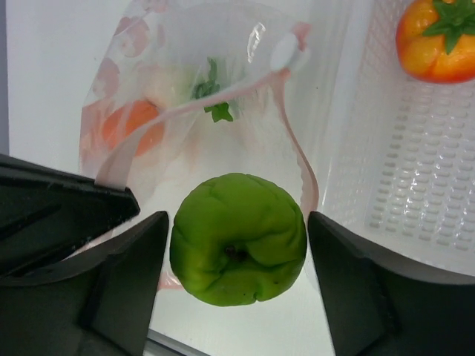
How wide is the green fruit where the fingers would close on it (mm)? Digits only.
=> 60
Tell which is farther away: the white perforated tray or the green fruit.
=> white perforated tray
